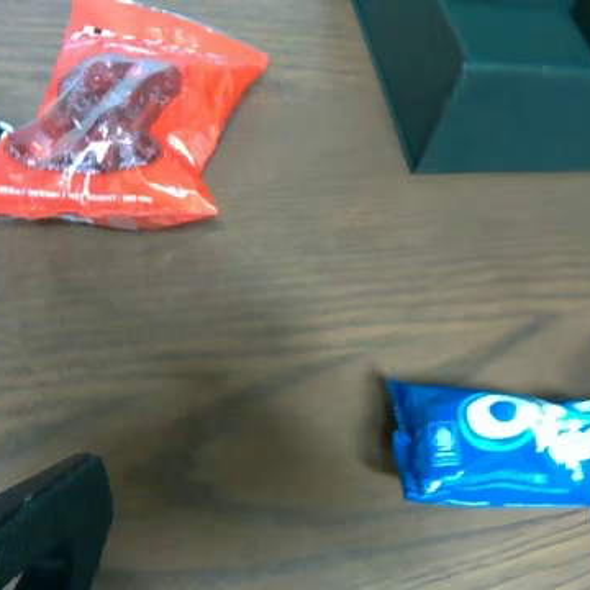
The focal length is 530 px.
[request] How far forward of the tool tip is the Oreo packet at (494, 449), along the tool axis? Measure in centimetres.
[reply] That'd be 8.6 centimetres.
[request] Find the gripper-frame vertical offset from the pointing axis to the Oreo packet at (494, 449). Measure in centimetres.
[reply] The up/down offset of the Oreo packet at (494, 449) from the tool axis, in the gripper frame, is 7.0 centimetres down.
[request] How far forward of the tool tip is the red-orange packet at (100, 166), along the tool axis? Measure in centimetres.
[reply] That'd be 16.5 centimetres.
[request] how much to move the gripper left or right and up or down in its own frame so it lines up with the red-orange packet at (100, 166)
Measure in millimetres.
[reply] To center the red-orange packet at (100, 166) on the tool axis, the gripper moves 110 millimetres left and 20 millimetres up.
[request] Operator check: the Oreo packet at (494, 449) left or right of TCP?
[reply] Right!
